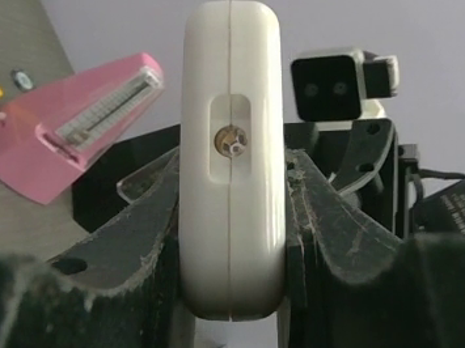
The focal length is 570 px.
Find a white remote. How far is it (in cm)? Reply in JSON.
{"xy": [229, 79], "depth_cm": 10.2}
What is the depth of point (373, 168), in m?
0.273
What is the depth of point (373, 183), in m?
0.276
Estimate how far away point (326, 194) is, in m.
0.109
